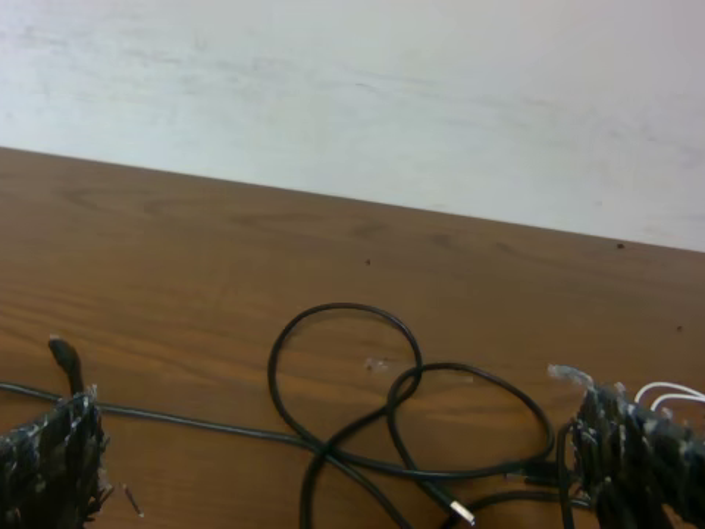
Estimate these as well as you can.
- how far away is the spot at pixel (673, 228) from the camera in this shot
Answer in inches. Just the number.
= 24.5
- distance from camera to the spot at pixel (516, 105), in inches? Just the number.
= 21.7
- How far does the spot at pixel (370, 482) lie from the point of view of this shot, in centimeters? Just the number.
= 27.1
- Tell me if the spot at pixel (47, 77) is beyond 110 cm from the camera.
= no
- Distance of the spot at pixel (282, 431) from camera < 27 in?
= yes
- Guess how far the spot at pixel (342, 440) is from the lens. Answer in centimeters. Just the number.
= 29.4
